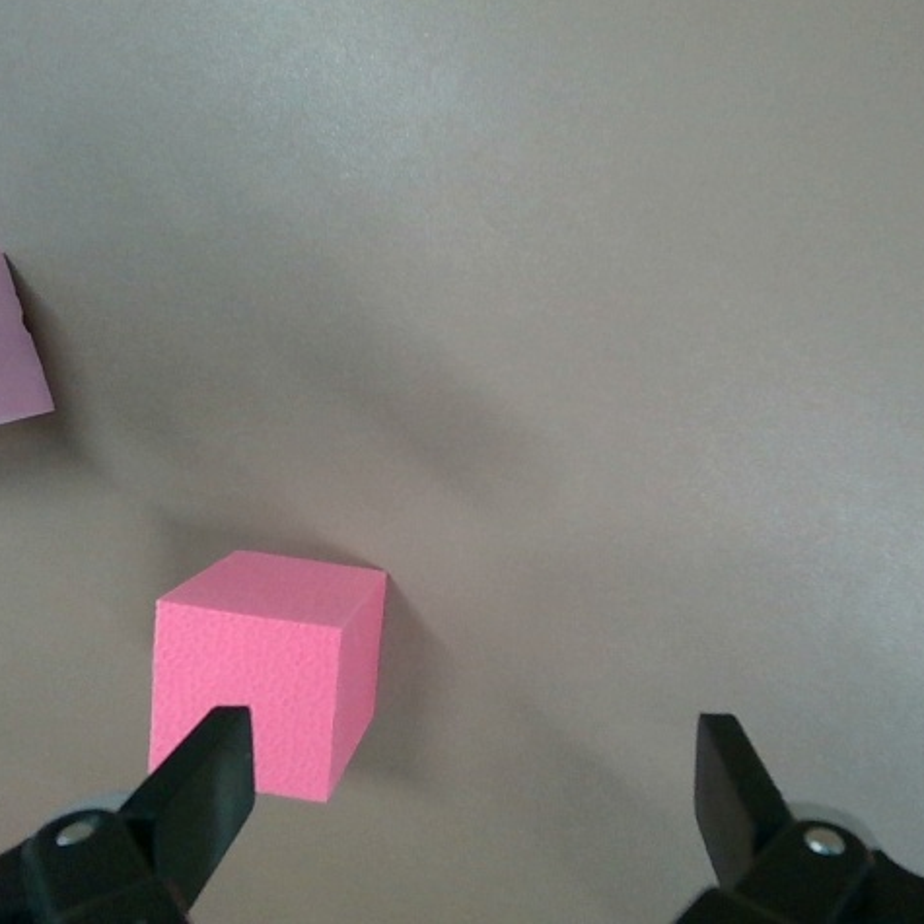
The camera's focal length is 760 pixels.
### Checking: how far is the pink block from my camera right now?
233 mm

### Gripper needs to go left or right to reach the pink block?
left

